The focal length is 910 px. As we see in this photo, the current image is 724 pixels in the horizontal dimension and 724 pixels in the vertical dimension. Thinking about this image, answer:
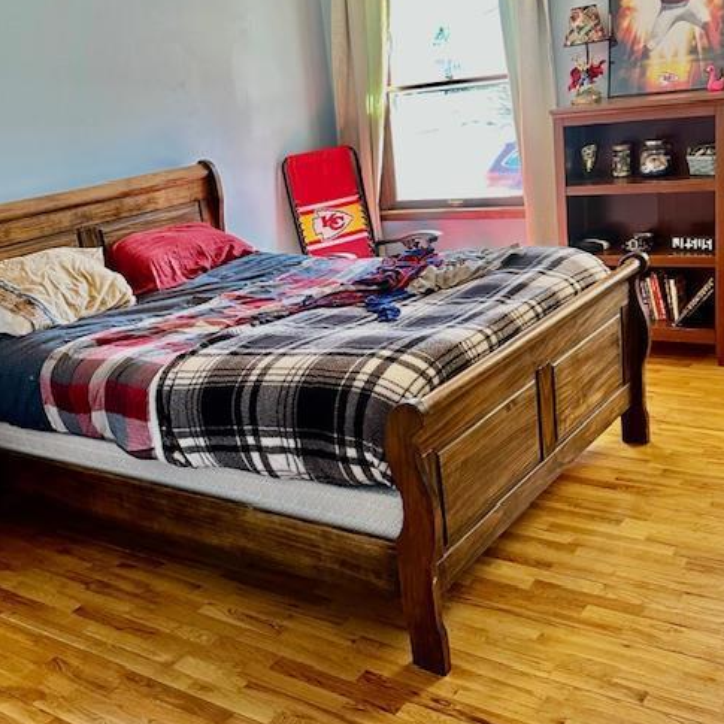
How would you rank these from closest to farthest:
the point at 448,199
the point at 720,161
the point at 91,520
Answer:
the point at 91,520, the point at 720,161, the point at 448,199

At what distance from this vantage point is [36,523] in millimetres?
3394

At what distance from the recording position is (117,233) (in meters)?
3.93

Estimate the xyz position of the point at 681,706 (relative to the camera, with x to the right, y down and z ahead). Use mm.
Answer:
(716, 772, 2068)

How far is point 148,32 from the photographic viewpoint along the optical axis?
13.6 feet

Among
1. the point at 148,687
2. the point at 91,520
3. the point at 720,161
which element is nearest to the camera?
the point at 148,687

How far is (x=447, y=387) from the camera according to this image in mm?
2197

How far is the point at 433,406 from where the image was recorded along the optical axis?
2119 millimetres

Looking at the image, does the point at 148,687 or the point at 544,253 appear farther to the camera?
the point at 544,253

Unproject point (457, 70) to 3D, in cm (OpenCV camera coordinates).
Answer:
(52, -157, 490)

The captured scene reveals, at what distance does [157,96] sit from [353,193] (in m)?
1.28

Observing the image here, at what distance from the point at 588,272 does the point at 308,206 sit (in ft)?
6.98

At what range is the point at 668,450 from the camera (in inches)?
132

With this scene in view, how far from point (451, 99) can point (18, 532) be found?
10.4 feet

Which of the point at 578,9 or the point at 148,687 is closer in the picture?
the point at 148,687

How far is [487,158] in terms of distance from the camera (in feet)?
16.3

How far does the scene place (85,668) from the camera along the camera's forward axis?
2459 millimetres

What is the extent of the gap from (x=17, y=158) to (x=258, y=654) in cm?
228

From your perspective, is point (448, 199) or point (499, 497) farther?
point (448, 199)

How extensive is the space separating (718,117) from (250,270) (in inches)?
81.9

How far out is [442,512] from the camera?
7.41 ft

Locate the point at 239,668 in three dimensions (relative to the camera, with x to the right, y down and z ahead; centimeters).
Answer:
(-32, 79, 239)

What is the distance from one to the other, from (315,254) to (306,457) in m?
2.74
